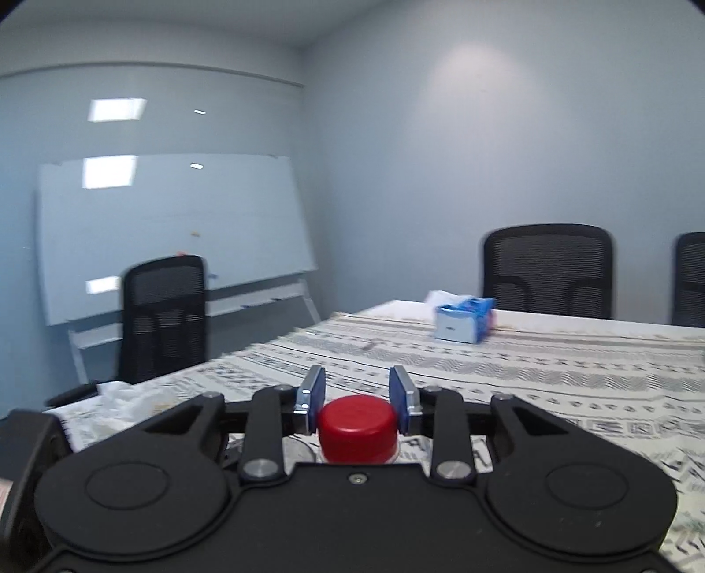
Give me the difference in range between the point at x=90, y=154 and the point at x=640, y=295, the first being farther. In m, please. Just the number. Answer: 0.20
If I'm looking through this camera, how far away is the point at x=530, y=181? In m, please. Just the number. Answer: 1.46
Say the depth of the point at x=218, y=342. In m, please. Just the number. Answer: 1.98
Which sits closer to the camera, the point at x=109, y=418 or the point at x=488, y=109, in this frame? Answer: point at x=109, y=418
camera to the point at x=132, y=254 distance pls
In m, please. Just the number. Answer: 1.54
Taking depth into account, what's the distance between the point at x=488, y=109 and the point at x=132, y=254? In m, please. Just the number. Answer: 2.16
